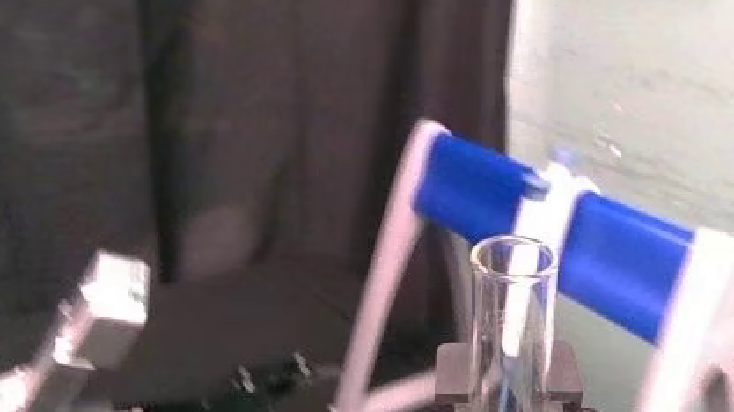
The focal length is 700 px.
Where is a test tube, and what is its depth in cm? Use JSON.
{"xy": [513, 266], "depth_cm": 14.3}
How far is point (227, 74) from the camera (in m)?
0.82
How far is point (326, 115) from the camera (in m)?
0.91
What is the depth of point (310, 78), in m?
0.88
